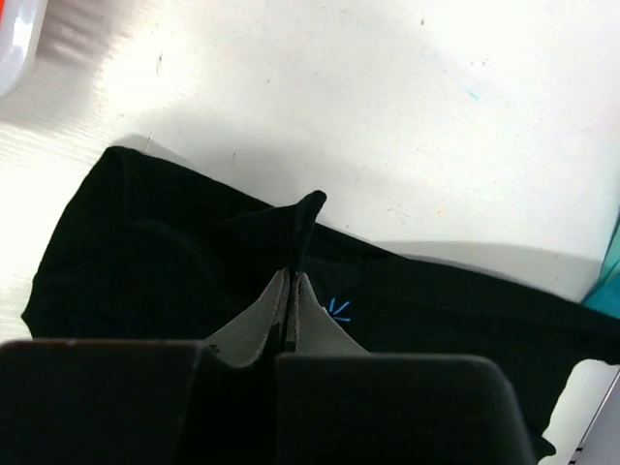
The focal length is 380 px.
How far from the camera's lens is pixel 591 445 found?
2.309ft

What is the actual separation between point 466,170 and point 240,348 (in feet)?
1.248

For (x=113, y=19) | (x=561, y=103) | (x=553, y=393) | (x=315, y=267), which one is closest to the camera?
(x=113, y=19)

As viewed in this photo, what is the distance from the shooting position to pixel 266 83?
301mm

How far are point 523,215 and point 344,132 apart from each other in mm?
260

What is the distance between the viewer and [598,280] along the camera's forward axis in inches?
21.26

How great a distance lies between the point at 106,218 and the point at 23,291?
0.082m

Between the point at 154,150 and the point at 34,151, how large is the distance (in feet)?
0.256

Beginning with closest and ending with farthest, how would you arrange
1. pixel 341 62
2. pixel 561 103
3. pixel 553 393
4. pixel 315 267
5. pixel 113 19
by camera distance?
pixel 113 19
pixel 341 62
pixel 315 267
pixel 561 103
pixel 553 393

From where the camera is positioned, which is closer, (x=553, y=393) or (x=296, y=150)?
(x=296, y=150)

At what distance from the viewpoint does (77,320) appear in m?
0.299

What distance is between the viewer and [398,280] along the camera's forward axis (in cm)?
40.2

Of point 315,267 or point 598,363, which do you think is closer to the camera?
point 315,267

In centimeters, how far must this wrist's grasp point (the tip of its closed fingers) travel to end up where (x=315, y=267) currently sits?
20.6

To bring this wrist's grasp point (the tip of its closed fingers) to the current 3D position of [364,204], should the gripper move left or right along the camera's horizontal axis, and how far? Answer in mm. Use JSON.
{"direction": "right", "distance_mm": 60}

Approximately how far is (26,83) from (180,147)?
103 mm

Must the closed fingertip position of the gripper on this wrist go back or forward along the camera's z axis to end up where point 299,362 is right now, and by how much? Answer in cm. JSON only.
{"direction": "back", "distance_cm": 11.7}

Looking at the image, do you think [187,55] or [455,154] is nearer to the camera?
[187,55]

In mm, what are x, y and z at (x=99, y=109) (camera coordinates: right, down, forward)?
(-148, -88, 266)

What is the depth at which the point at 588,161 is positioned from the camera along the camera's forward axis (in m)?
0.461

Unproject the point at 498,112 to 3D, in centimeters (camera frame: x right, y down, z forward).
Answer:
(19.8, -12.7, 39.1)

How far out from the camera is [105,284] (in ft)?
0.981

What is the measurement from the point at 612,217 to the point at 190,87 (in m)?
0.559

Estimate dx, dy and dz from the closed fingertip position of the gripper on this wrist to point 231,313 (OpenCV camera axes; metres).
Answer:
(-0.057, 0.046, 0.157)

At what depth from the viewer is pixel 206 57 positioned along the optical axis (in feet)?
0.921

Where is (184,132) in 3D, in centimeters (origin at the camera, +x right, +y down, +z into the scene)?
(-9.5, -7.9, 29.0)

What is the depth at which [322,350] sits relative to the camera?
0.034 metres
